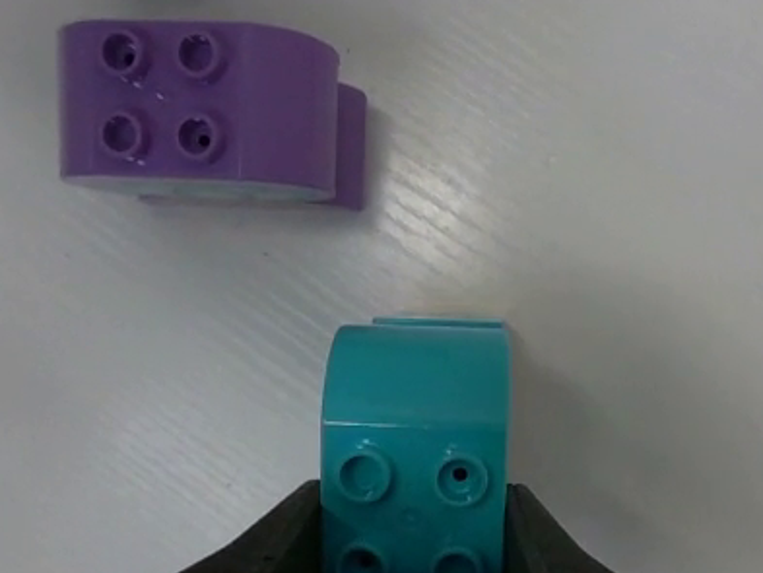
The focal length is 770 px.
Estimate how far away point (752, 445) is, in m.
0.21
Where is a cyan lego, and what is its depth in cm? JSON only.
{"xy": [416, 387], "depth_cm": 13.0}
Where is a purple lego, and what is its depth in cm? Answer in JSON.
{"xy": [204, 111], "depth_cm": 15.4}
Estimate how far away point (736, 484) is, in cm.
21.4
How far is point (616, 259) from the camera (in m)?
0.21
